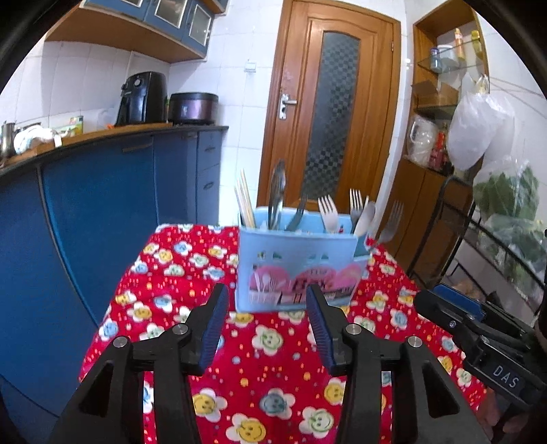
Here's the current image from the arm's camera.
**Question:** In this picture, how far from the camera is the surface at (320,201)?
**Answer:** Approx. 11.7 inches.

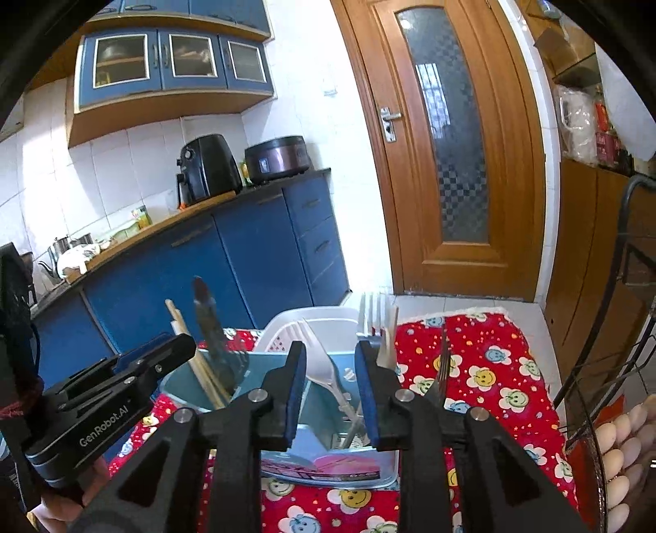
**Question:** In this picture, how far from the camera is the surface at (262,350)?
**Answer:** Approx. 11.7 inches.

